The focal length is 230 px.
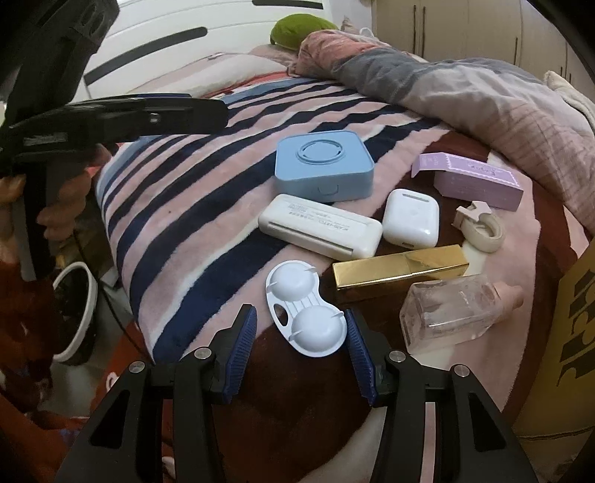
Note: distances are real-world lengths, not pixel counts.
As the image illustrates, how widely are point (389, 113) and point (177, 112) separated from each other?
0.362 meters

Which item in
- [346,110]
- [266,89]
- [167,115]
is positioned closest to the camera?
[167,115]

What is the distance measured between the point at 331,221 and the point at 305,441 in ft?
0.425

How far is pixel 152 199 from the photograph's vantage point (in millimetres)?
217

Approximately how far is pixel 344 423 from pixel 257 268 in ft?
0.353

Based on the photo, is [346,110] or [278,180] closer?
[278,180]

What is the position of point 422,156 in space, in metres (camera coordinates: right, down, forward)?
(0.121, -0.092, 0.182)

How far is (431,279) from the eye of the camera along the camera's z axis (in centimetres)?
11.6

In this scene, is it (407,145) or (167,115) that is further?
(407,145)

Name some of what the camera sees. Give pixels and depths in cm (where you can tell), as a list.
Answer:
- rumpled quilt (446, 81)
- striped blanket (193, 193): 20.8 cm
- green cushion (297, 29)
- lilac carton (479, 180): 14.3 cm
- gold box (400, 266): 11.8 cm
- glass bottle (453, 312)

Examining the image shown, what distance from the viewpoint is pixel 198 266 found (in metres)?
0.156

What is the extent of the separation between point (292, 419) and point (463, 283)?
11.1 centimetres

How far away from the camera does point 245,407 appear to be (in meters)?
0.098

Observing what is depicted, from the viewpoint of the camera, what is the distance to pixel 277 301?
4.85 inches

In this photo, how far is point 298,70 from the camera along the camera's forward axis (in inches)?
20.39

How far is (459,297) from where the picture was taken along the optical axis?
0.301 feet

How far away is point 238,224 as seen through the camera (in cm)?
17.6

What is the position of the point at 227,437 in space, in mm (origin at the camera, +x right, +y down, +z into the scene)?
(-36, 97, 88)
